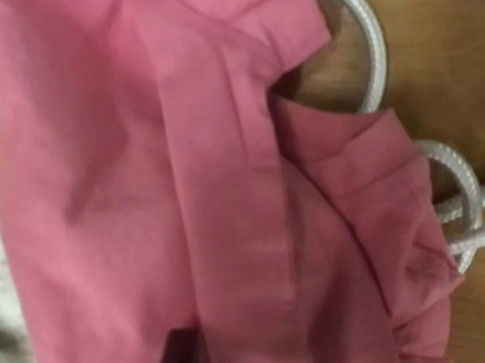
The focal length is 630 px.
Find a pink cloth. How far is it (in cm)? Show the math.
Location: (110, 168)
Edges: (6, 259), (429, 179)
Size in pixels = sqrt((429 - 6)^2 + (259 - 179)^2) = 430 px
True size: about 12.5 cm
Depth = focal length * true size / size in pixels = 630 * 12.5 / 430 = 18.3 cm
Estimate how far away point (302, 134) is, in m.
0.197
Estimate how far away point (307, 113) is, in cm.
19.7
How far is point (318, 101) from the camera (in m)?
0.216
